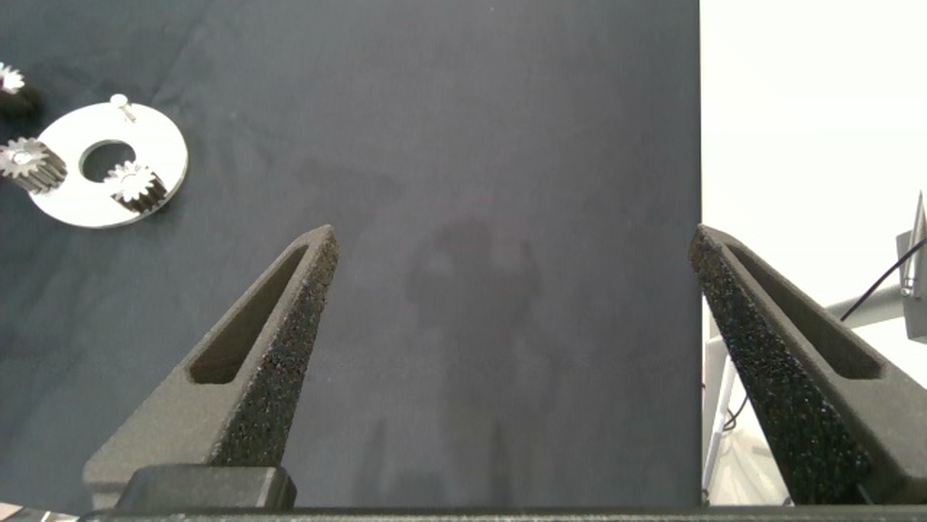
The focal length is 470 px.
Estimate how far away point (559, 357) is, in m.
0.457
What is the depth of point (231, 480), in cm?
6.4
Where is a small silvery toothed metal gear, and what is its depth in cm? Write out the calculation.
Location: (34, 168)
Opposite edges: (33, 138), (33, 192)
Span in pixels = 192 - 138 = 54 px
Actual span: about 4.8 cm
Distance from the camera = focal length * actual span / span in pixels = 470 * 4.8 / 54 = 41.8 cm
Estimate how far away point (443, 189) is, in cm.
50.5
